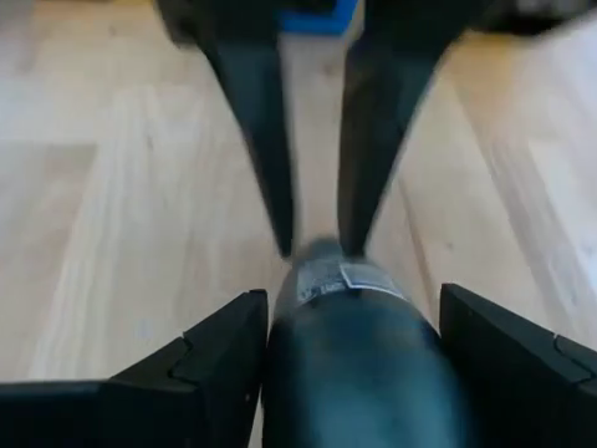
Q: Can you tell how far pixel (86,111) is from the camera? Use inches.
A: 8.0 inches
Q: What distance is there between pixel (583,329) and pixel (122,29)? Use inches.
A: 11.1 inches
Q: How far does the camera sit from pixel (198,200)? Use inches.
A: 6.9 inches
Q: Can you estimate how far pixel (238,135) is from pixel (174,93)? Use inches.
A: 1.8 inches
